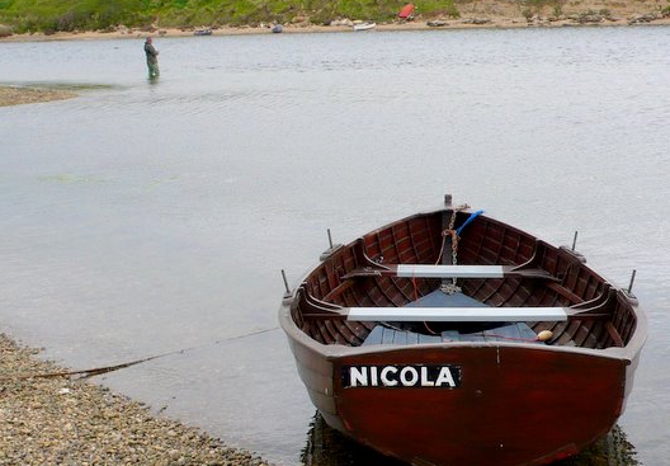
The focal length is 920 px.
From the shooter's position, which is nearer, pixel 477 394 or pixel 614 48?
pixel 477 394

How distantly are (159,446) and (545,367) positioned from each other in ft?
13.0

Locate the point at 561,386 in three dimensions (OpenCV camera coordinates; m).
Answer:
(1.73, 1.17, 7.04)

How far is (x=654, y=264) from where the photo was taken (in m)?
15.3

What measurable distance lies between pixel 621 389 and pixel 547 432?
2.18ft

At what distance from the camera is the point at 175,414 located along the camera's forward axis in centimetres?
1003

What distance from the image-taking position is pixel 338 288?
10.4 m

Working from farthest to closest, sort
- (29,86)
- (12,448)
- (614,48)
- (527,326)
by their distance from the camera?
(614,48)
(29,86)
(527,326)
(12,448)

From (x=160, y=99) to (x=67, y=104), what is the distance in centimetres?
435

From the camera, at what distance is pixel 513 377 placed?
6.93 meters

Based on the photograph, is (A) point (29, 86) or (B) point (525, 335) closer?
(B) point (525, 335)

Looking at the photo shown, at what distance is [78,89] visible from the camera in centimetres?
5122

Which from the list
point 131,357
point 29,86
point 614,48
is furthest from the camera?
point 614,48

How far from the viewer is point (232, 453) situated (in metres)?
8.94

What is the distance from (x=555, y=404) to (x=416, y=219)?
18.2ft

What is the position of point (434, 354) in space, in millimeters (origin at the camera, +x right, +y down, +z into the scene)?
(747, 914, 6899)

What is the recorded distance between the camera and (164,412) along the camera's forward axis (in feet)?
33.0

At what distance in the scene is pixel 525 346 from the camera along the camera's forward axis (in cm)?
683

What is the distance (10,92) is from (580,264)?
44236 mm

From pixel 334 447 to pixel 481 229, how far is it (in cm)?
433

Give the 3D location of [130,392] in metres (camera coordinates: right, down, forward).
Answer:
(-2.38, 1.85, 10.61)

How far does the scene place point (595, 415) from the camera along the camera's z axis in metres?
7.25

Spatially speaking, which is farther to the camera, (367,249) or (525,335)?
(367,249)
